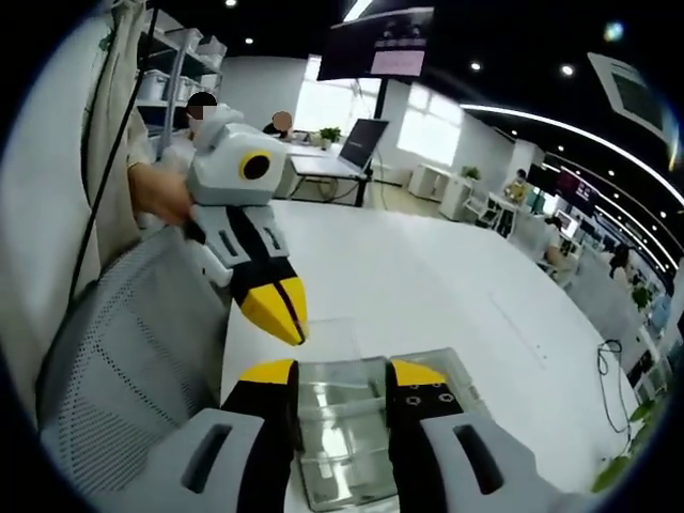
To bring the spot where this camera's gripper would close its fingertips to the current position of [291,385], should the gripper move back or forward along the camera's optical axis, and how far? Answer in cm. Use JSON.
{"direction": "back", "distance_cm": 4.5}

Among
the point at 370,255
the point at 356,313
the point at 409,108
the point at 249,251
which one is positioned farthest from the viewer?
the point at 409,108

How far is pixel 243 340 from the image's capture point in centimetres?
27.6

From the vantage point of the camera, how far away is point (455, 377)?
0.251 meters

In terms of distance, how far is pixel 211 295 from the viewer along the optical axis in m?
0.284

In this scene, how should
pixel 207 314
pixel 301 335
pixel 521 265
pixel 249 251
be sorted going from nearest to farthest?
pixel 301 335
pixel 249 251
pixel 207 314
pixel 521 265

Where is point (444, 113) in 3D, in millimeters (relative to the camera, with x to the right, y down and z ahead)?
(2336, -3413, 4025)

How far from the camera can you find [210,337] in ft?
0.860

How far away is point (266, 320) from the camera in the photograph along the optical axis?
0.146 metres

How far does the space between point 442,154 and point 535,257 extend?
156.71 inches

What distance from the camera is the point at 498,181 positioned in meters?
4.808

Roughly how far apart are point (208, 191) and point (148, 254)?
0.122 metres

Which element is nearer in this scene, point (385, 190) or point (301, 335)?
point (301, 335)

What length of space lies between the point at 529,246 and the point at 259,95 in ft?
16.148

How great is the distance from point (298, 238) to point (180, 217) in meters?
0.376

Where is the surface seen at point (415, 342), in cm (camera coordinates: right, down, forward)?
(11.5, 12.9, 33.2)

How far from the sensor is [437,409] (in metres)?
0.061

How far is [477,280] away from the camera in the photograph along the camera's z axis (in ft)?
1.781

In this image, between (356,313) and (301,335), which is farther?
(356,313)

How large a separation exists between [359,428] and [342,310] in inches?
7.72

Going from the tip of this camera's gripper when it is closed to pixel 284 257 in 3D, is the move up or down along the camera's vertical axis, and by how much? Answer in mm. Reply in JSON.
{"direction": "up", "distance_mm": 66}

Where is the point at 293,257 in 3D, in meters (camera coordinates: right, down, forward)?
(-0.104, -0.010, 0.470)

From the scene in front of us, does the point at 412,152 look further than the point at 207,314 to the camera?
Yes

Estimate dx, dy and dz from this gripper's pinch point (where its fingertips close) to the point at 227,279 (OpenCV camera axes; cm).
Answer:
(-8.4, -4.9, 1.7)

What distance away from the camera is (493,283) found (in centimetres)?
54.7

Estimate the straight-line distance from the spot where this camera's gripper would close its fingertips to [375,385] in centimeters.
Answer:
16.7

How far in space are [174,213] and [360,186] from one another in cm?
92.5
